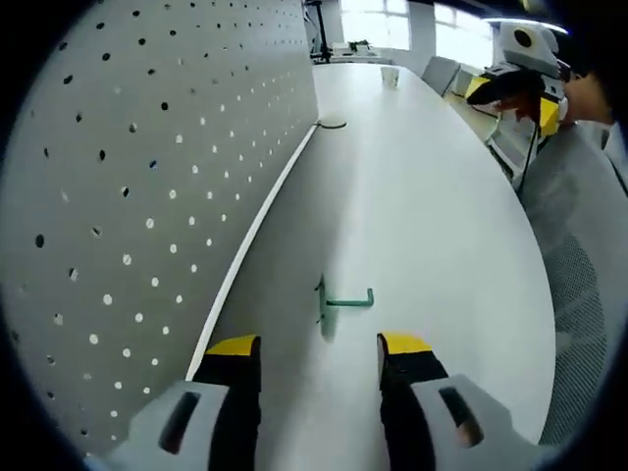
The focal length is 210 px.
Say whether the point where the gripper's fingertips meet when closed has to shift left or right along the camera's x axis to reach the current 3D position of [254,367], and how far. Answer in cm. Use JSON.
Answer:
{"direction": "left", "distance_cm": 2.7}

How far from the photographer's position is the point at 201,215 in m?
0.136

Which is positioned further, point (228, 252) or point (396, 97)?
point (396, 97)

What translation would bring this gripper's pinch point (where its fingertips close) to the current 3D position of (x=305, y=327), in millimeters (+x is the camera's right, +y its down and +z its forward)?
(-6, 17, 25)

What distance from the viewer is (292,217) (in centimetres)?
22.0

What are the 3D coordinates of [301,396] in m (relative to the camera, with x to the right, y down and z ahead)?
(-0.011, 0.112, 0.116)

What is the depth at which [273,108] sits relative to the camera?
202 mm

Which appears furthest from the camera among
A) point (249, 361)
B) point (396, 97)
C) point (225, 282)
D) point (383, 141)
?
point (396, 97)

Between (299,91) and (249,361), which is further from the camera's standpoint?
(299,91)

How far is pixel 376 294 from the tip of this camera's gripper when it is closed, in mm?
61

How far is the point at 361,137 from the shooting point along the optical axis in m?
0.317

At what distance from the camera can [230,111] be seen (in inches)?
5.44

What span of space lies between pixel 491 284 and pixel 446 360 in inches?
3.43

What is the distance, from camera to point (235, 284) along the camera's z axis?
17.9cm

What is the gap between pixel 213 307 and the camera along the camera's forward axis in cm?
15.7

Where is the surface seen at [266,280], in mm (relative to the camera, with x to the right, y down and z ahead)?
(-45, 36, 178)

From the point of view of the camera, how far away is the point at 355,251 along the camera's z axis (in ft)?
0.606

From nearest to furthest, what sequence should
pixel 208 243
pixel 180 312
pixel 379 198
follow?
1. pixel 180 312
2. pixel 208 243
3. pixel 379 198

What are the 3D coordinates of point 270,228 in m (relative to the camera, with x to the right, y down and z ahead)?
(-0.049, -0.012, 0.215)

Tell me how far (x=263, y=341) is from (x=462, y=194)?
27.4 centimetres

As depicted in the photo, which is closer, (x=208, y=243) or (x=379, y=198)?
(x=208, y=243)

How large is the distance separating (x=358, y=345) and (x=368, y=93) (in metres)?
0.658

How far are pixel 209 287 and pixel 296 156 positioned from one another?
0.732 ft

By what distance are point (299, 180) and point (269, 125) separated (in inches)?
3.24

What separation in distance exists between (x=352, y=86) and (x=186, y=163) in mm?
715

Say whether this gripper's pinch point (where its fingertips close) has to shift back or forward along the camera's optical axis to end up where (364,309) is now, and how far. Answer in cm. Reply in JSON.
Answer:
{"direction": "forward", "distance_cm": 2.7}

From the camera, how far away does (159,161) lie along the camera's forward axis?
0.089 m
